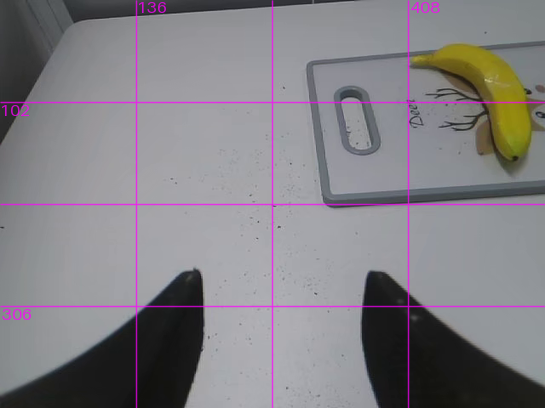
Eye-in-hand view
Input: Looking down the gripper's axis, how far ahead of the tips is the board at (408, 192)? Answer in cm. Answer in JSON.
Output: {"result_cm": 26.1}
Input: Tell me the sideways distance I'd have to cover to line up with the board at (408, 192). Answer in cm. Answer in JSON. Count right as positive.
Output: {"right_cm": 12.1}
